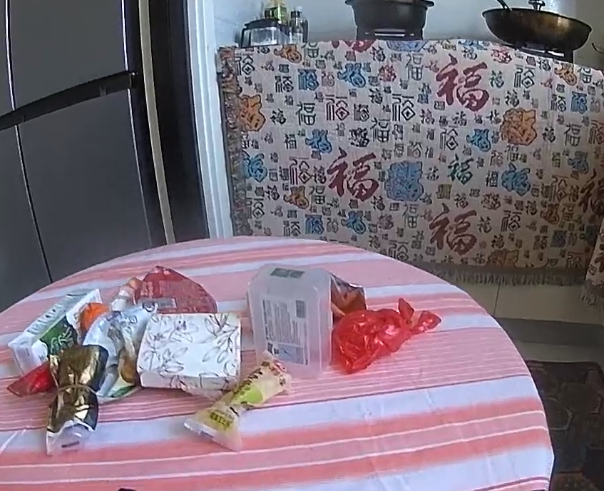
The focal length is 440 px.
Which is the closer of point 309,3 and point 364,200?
point 364,200

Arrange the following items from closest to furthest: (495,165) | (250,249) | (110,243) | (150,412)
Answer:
(150,412)
(250,249)
(495,165)
(110,243)

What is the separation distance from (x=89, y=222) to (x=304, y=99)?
71.1cm

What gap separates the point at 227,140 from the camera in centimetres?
106.1

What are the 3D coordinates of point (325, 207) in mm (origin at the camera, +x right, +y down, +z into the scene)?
(56, -94, 1070)

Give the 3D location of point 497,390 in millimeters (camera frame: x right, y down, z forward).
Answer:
(159, 112, 318)

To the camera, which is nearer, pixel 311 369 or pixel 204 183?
pixel 311 369

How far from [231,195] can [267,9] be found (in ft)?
2.627

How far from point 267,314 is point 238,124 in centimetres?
78.2

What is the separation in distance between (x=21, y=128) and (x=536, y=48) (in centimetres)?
149.1

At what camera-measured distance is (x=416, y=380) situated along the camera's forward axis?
338mm

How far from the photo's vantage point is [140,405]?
306 millimetres

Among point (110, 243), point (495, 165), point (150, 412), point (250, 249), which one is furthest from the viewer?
point (110, 243)

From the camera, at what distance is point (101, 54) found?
1016 mm

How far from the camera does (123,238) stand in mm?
1205

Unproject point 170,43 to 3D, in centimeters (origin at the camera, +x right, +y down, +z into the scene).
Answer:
(-32.2, -51.9, 98.8)

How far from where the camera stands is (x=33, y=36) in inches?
40.13

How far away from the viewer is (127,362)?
1.047ft

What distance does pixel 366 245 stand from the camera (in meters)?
1.075

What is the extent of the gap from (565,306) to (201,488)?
1.082 meters

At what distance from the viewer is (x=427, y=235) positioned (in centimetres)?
103.3

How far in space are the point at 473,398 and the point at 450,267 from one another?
77.6 centimetres

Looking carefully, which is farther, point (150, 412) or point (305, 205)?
point (305, 205)
